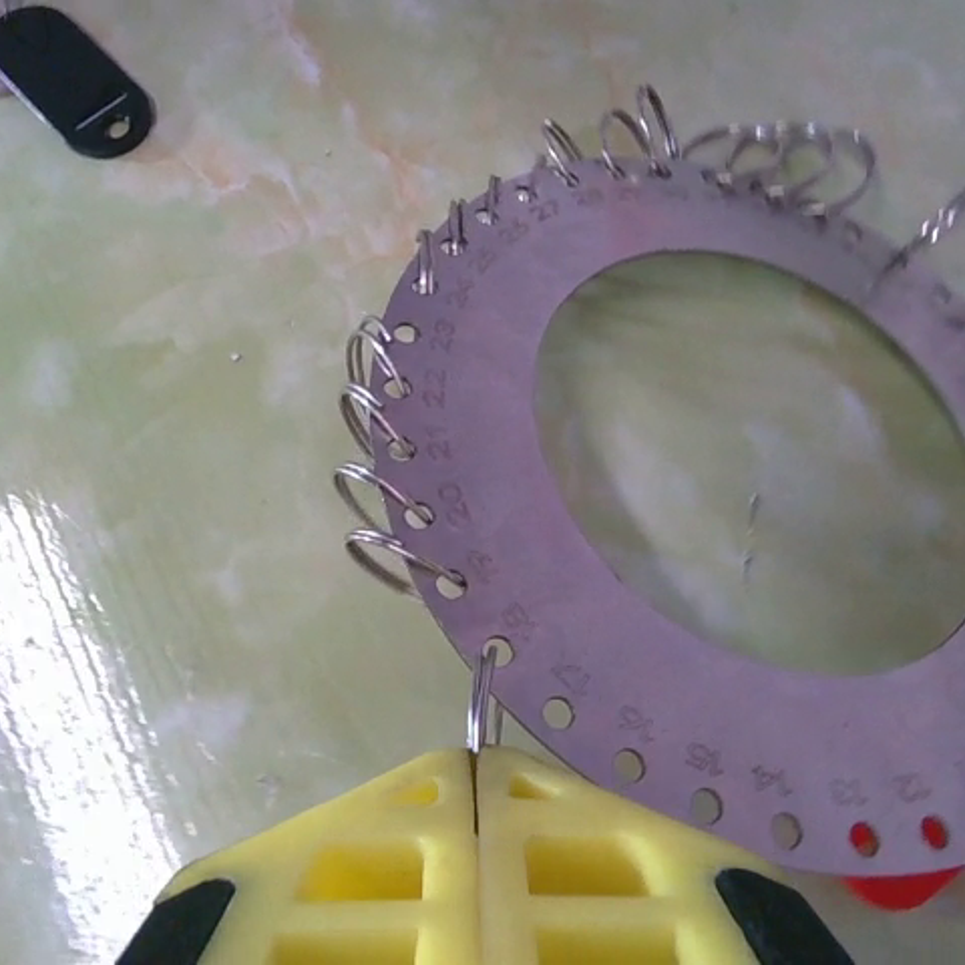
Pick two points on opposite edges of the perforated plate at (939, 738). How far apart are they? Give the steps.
True span ≈ 14.0 cm
Edge pixels: (576, 184), (892, 871)
Span in the image = sqrt((892 - 576)^2 + (871 - 184)^2) = 756 px
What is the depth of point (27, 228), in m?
0.17
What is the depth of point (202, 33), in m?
0.19
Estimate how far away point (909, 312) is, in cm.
16.7
